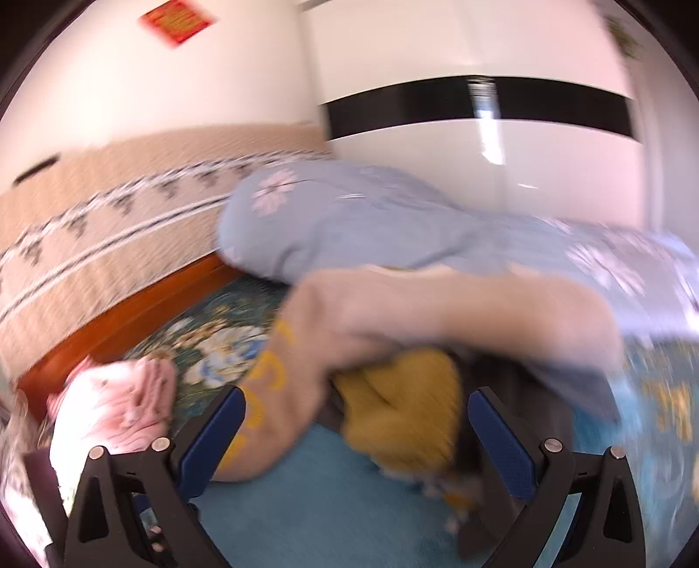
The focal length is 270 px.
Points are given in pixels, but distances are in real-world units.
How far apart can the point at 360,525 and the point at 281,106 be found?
169.3 centimetres

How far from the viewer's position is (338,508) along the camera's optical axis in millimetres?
208

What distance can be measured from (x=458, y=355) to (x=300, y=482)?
20.8cm

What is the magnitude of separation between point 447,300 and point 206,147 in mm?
946

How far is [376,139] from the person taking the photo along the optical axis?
1.427m

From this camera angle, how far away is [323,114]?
146.9 cm

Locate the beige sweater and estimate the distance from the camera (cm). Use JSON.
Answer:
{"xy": [437, 315], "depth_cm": 23.8}

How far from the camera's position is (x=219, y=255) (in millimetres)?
818

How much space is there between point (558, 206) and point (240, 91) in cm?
179.7

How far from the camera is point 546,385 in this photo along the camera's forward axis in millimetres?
211

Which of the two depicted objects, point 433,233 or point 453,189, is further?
point 453,189

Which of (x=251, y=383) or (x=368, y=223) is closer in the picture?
(x=251, y=383)

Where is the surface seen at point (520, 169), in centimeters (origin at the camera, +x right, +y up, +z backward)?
(93.5, 78.0, -114.7)

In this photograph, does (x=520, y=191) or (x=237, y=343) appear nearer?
(x=237, y=343)

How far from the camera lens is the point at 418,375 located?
20.0 centimetres

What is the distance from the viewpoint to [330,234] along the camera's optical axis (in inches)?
24.16

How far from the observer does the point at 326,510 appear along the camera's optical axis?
0.680 feet

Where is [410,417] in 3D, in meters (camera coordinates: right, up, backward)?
(0.038, -0.073, -0.167)
